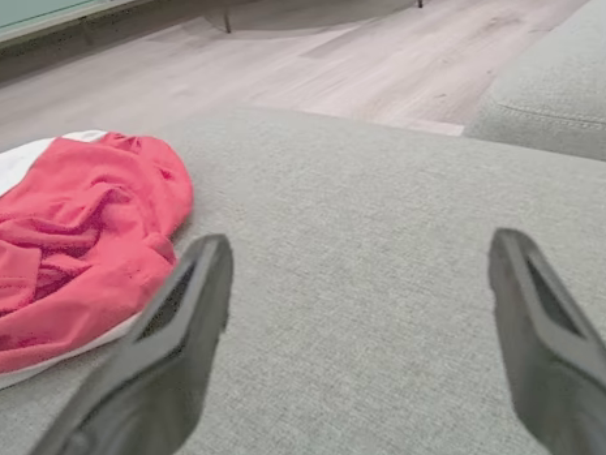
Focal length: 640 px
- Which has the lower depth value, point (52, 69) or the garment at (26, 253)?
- The garment at (26, 253)
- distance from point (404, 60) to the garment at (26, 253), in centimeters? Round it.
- 160 centimeters
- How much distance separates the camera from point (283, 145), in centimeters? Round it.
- 49 centimeters
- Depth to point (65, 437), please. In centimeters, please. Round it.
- 7 centimeters
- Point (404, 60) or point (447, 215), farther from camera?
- Point (404, 60)
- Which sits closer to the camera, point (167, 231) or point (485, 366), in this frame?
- Point (485, 366)
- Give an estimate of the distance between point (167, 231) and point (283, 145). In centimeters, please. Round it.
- 15 centimeters
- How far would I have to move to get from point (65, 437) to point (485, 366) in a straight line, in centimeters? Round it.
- 20 centimeters
